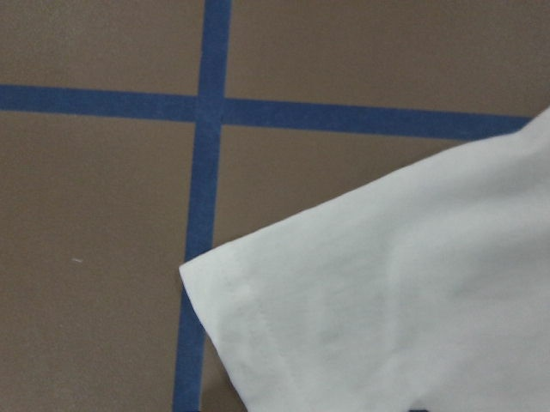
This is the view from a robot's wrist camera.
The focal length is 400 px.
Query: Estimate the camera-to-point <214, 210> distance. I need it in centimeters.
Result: 14.8 cm
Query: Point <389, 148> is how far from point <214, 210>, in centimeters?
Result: 6.8 cm
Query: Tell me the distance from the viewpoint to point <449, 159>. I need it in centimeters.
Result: 14.1 cm
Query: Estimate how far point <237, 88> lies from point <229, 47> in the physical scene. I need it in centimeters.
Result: 1.6 cm
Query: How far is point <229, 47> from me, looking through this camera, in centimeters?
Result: 14.8 cm
